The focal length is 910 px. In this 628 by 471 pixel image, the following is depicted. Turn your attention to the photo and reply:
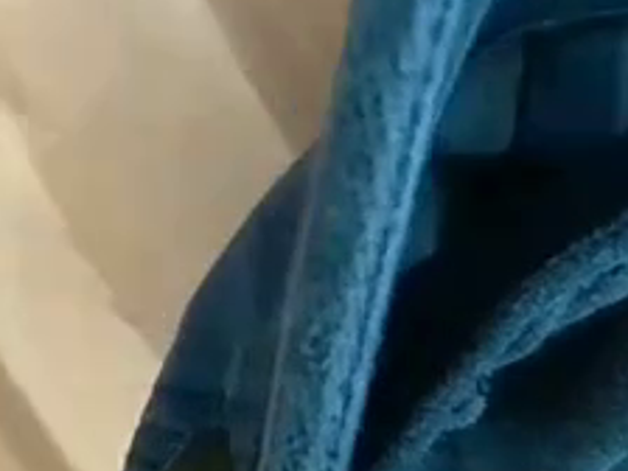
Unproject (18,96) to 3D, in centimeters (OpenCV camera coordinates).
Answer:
(-6.9, -3.3, 20.8)

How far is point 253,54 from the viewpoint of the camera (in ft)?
0.67

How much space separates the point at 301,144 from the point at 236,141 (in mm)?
15

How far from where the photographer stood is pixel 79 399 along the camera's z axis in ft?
0.74

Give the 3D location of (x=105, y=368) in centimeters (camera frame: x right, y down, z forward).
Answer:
(-5.3, 3.4, 22.4)

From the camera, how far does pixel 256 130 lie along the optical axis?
0.21 metres

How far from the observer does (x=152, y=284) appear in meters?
0.22

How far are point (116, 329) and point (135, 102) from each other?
0.184 feet

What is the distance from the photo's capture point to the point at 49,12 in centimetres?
20.3

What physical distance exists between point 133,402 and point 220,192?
60 millimetres

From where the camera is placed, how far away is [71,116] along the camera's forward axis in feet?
0.69

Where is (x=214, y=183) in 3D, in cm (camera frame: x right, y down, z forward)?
(-2.4, -1.2, 21.2)

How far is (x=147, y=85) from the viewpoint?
8.15 inches

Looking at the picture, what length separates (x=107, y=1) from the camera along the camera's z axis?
0.664 feet

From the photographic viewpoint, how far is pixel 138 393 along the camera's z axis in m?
0.23
